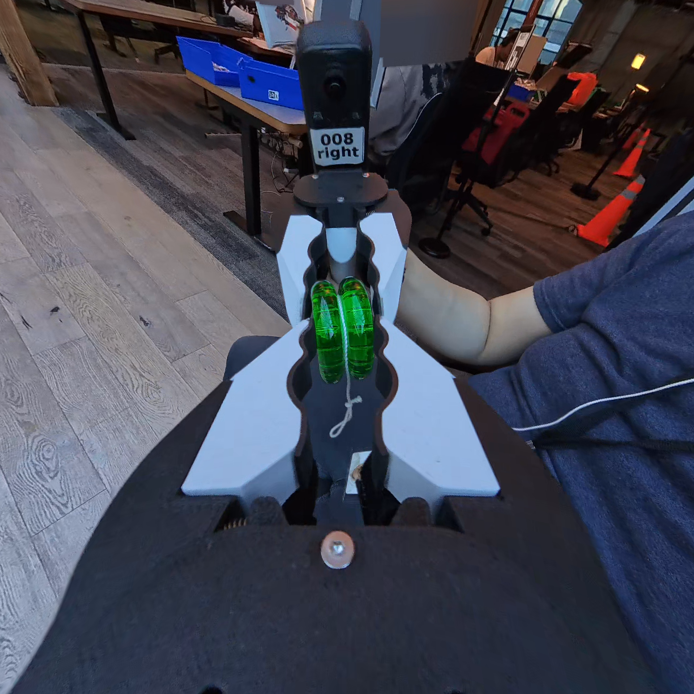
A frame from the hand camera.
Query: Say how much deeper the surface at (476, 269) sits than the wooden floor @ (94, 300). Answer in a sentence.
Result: Relative to the wooden floor @ (94, 300), the surface at (476, 269) is further back by 0.88 metres.
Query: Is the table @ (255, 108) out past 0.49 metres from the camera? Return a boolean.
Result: True
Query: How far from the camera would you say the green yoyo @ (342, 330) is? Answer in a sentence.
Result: From the lens, the green yoyo @ (342, 330) is about 0.14 metres away.
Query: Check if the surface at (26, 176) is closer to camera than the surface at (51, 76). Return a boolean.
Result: True
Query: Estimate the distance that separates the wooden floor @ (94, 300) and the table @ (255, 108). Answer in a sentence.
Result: The actual distance between the wooden floor @ (94, 300) and the table @ (255, 108) is close to 1.04 metres.
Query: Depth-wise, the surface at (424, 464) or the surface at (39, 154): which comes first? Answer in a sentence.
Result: Of the surface at (424, 464) and the surface at (39, 154), the camera is closer to the surface at (424, 464).
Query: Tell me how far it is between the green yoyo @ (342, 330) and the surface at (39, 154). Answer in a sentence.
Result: Measured in 3D, the distance from the green yoyo @ (342, 330) to the surface at (39, 154) is 2.95 metres.
